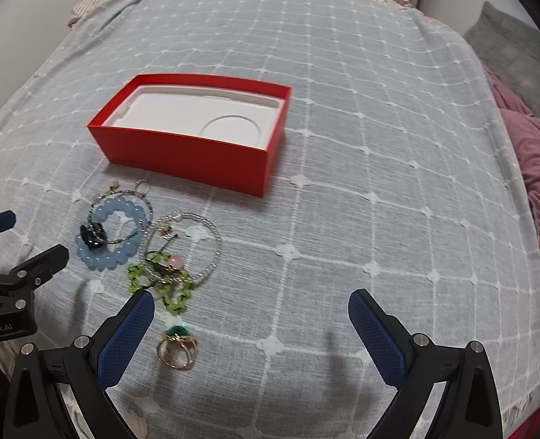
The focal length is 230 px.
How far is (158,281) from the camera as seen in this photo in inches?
5.78

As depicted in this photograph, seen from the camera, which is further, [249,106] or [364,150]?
[364,150]

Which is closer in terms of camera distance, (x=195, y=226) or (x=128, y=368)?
(x=128, y=368)

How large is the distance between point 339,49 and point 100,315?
625mm

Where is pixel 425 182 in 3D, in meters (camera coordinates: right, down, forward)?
(0.185, -0.044, 0.225)

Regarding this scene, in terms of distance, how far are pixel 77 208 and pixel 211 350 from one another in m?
0.19

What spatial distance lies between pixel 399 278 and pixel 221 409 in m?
0.17

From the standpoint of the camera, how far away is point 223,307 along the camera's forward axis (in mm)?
150

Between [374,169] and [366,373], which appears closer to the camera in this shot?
[366,373]

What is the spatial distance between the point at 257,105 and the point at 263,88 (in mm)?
19

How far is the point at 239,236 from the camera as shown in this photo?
0.18 meters

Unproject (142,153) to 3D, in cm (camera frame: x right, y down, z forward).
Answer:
(-11.4, -6.1, 17.9)

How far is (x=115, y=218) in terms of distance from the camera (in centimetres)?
17.3

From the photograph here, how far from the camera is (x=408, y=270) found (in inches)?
6.77

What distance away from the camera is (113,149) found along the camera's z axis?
0.593 ft

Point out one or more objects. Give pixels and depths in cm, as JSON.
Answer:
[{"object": "bed", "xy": [374, 129], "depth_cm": 26.4}, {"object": "open red box", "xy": [186, 152], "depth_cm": 16.6}, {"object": "green stone", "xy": [178, 349], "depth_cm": 13.1}]

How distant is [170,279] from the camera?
146 mm

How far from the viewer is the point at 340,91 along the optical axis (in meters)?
0.30
